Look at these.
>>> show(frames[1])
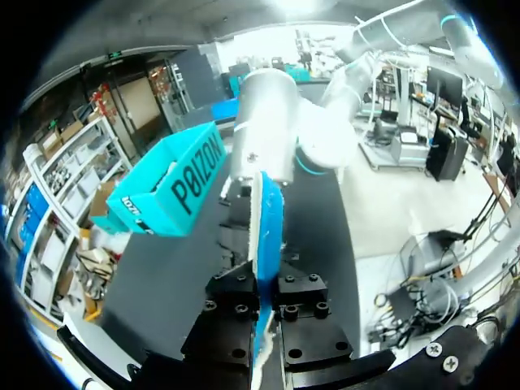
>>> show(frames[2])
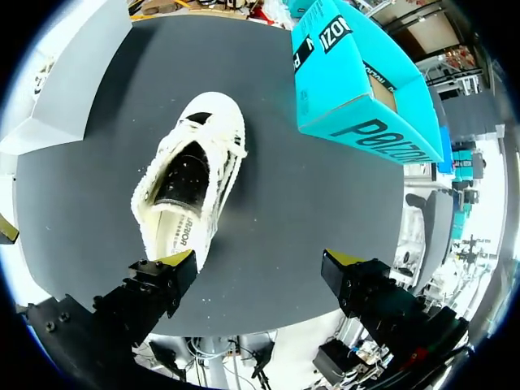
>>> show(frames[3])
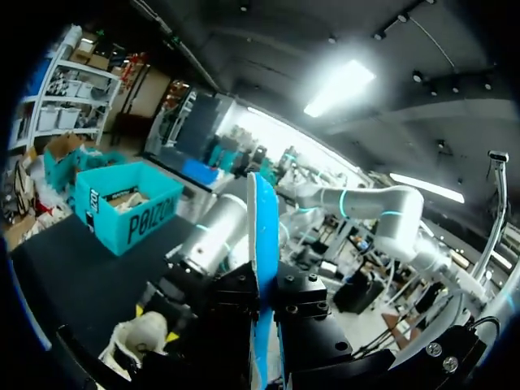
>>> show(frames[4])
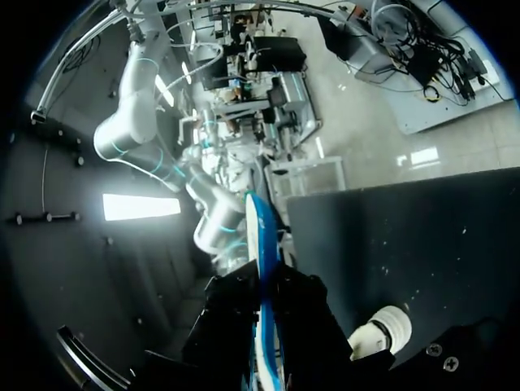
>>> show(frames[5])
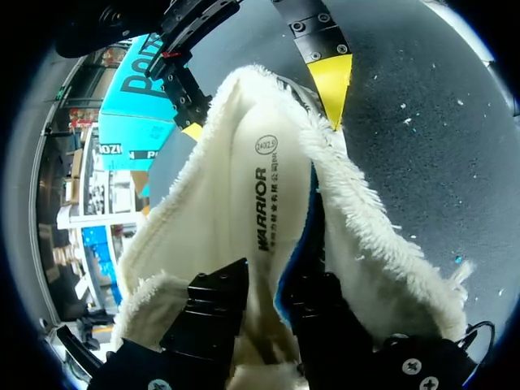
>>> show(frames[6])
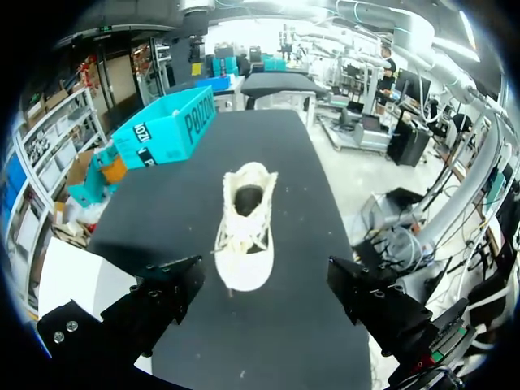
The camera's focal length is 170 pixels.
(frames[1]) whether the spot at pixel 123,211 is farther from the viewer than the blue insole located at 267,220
yes
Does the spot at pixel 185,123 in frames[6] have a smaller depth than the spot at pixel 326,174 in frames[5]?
no
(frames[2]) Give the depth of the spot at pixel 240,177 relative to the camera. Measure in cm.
25.0
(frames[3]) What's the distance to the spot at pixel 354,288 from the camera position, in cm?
166.9
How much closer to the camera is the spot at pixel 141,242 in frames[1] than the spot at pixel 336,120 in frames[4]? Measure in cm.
87.2
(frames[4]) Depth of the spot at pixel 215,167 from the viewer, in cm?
229.5
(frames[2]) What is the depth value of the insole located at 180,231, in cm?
20.0
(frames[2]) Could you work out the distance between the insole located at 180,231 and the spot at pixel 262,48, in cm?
35.7
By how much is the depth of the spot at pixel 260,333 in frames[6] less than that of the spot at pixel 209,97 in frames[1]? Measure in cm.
115.1
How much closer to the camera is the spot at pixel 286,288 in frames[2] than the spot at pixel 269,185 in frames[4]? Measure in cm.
105.6
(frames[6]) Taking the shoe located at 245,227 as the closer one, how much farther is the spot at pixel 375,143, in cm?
146.8
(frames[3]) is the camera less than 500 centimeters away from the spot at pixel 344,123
yes
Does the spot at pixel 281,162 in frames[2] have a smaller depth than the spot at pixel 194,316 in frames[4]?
yes
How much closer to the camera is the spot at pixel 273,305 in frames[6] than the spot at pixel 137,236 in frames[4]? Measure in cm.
225.9
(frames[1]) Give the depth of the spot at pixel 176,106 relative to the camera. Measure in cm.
318.2
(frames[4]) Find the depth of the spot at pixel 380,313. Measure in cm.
16.3
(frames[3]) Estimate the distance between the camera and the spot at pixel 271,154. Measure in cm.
460.4
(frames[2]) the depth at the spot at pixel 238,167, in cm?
22.7
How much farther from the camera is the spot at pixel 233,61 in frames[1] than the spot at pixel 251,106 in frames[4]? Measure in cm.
112.7
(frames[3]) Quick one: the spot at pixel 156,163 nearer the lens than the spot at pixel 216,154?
yes
